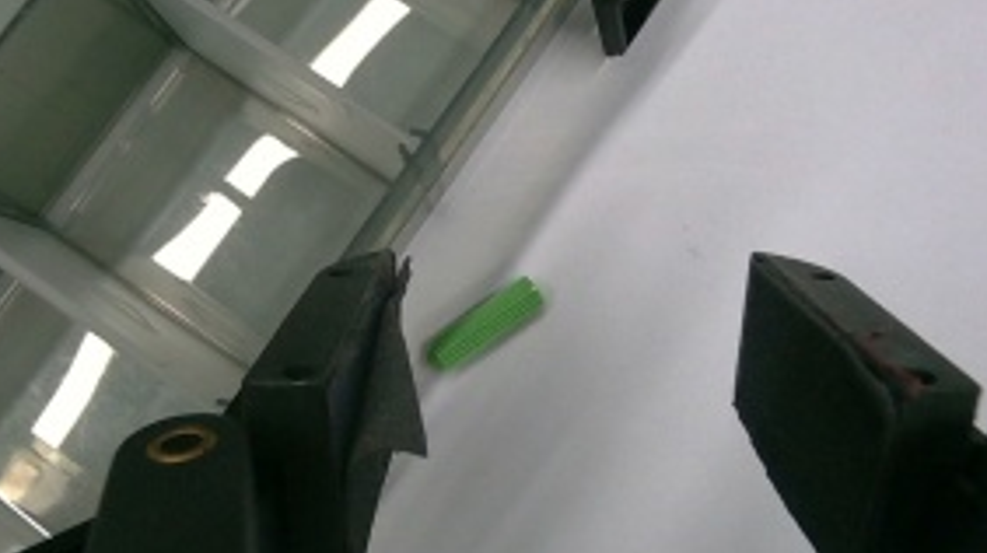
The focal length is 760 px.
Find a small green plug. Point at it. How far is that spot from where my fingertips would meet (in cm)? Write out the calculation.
Where the fingertips would meet: at (562, 327), depth: about 11.4 cm
Small green plug: at (488, 327), depth: about 14.9 cm
Forward = object depth - fingertip depth = 14.9 - 11.4 = 3.5 cm
Right of the fingertips: about -1.2 cm
Down from the fingertips: about 0.2 cm
Total distance = sqrt(forward^2 + right^2 + down^2) = sqrt(3.5^2 + (-1.2)^2 + 0.2^2) = 3.7 cm
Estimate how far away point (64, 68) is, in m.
0.13
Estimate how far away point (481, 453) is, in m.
0.15
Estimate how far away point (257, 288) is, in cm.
15.2
